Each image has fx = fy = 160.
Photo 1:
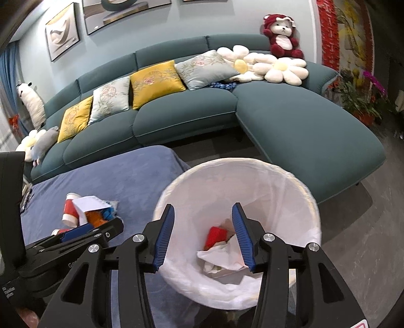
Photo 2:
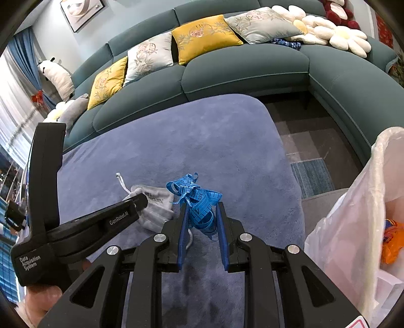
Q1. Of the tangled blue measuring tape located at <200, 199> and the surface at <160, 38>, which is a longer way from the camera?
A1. the surface at <160, 38>

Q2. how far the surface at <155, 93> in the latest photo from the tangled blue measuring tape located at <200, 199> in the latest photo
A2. approximately 31.3in

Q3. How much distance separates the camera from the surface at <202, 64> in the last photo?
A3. approximately 27.2in

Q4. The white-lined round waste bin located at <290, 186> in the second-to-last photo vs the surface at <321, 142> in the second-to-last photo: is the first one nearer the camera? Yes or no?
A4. yes

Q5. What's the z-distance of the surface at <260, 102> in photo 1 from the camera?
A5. approximately 30.4in

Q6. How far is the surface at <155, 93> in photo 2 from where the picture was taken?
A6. approximately 29.3in

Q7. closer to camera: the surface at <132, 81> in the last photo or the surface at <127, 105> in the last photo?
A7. the surface at <127, 105> in the last photo

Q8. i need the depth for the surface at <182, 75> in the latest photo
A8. approximately 28.3in

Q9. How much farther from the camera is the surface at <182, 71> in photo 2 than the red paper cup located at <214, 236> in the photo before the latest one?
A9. 17.2in

